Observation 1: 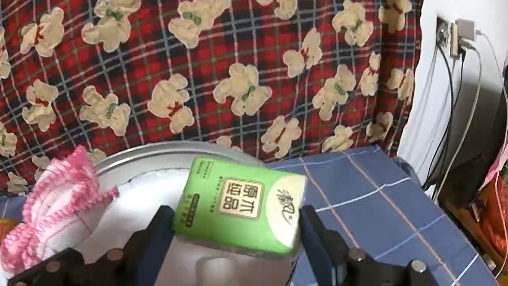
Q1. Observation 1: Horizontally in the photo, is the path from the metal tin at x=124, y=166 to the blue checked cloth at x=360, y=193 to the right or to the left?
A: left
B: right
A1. B: right

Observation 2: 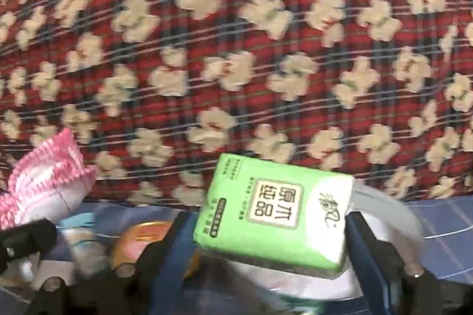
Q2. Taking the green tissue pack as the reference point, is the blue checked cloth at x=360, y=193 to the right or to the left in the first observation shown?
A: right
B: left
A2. A: right

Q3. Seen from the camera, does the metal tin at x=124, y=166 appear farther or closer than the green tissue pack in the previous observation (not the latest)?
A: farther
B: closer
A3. A: farther

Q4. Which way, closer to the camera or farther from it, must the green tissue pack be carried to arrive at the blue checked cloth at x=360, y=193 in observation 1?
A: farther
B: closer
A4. A: farther

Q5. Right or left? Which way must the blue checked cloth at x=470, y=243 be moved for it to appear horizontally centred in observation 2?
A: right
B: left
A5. B: left

